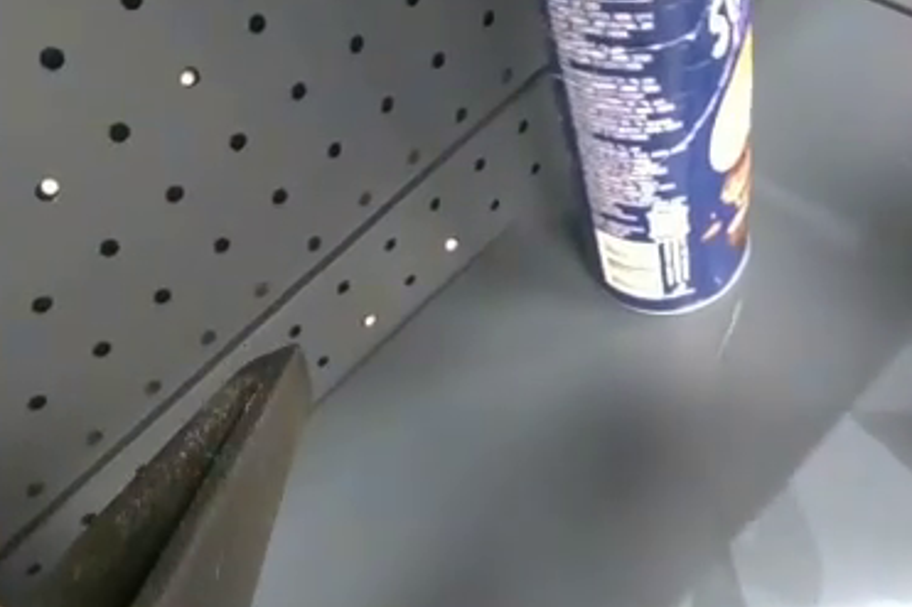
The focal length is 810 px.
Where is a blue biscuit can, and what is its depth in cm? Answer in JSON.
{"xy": [647, 28], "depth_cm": 20.5}
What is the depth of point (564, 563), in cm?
28.4
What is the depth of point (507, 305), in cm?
33.6
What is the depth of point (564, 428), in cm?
30.7
